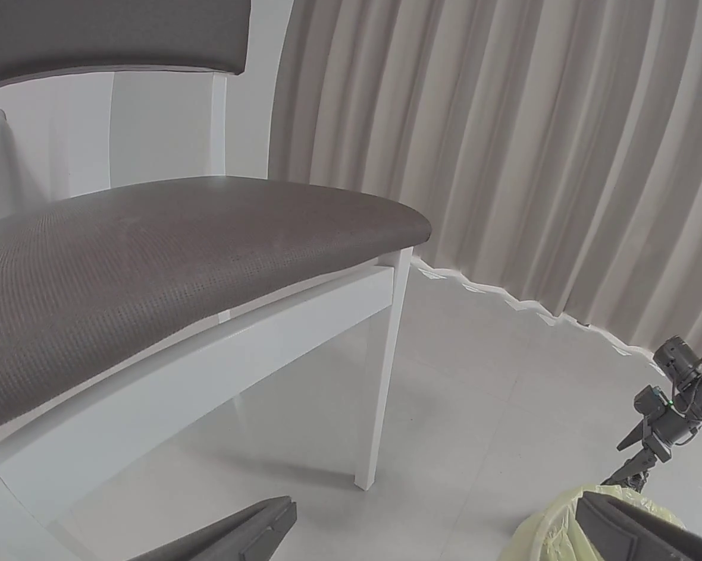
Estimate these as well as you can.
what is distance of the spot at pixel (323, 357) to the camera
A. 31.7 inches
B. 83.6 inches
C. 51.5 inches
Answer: A
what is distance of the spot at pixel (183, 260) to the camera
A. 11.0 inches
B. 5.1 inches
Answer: B
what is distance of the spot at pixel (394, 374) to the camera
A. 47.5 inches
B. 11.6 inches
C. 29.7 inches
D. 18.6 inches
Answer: C
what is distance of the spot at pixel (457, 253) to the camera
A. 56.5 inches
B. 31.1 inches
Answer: A
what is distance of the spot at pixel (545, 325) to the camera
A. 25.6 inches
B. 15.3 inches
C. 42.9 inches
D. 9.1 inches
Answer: C
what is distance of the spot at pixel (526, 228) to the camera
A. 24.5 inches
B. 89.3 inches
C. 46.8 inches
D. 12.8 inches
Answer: C
